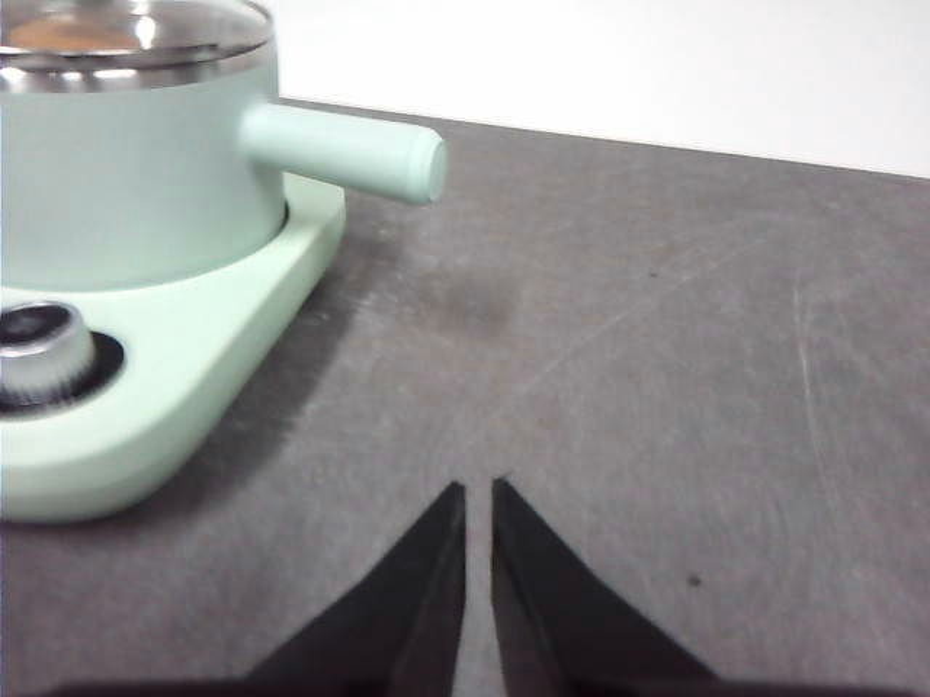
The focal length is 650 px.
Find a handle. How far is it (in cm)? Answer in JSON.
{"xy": [385, 159], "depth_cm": 26.5}
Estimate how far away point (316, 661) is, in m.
0.069
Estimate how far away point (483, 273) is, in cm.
43.2
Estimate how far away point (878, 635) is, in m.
0.235
